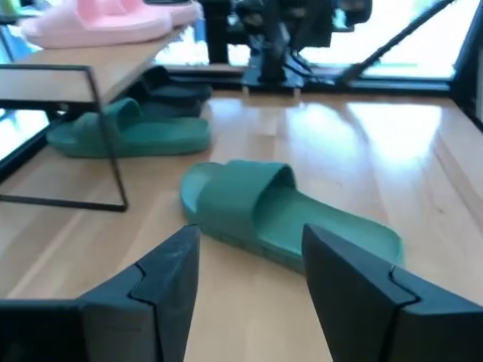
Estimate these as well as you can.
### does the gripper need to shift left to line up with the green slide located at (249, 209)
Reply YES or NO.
NO

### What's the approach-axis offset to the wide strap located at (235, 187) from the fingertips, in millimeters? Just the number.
228

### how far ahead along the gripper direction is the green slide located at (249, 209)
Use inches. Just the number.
8

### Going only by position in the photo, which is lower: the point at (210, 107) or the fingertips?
the fingertips

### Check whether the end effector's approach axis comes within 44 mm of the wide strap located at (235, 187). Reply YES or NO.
NO

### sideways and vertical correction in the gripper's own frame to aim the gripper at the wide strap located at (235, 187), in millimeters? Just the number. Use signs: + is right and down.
11, 66

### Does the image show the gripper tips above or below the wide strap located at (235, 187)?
below

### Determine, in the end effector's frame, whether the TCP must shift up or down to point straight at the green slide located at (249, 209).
down

